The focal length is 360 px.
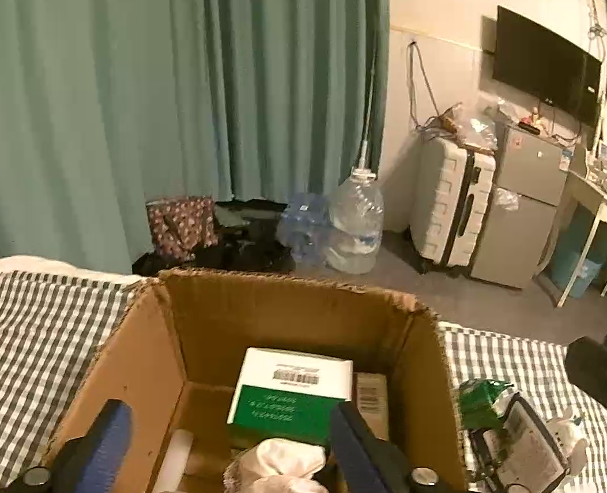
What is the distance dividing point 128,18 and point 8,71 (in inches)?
23.94

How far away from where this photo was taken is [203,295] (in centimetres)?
27.0

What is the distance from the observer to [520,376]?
38.3cm

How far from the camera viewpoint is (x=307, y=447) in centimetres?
21.8

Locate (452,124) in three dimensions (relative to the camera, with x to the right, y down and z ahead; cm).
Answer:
(69.7, -57.4, 146.4)

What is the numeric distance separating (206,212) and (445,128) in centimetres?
124.3

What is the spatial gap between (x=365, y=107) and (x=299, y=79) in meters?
0.37

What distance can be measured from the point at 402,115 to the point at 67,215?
1.61 meters

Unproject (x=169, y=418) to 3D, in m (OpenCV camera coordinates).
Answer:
(-0.122, 0.158, 0.284)

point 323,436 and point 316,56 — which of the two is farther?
point 316,56

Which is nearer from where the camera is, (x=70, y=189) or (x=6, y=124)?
(x=6, y=124)

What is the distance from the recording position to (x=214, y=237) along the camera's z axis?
1.58 metres

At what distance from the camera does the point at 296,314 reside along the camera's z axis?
275mm

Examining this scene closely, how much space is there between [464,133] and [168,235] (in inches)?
55.40

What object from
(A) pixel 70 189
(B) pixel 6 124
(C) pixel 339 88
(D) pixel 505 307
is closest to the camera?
(B) pixel 6 124

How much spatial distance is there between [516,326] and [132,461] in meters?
1.71

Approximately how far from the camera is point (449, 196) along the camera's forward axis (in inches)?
59.01

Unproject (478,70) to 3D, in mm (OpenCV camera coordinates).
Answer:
(955, -953, 1547)

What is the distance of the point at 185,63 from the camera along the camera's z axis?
149.1 centimetres

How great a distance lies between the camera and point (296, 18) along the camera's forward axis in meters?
1.60

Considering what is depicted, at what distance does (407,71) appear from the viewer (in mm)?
1637

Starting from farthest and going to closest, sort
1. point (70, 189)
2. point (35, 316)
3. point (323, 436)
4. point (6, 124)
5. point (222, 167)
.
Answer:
point (222, 167) → point (70, 189) → point (6, 124) → point (35, 316) → point (323, 436)

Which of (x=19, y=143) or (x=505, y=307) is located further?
(x=505, y=307)
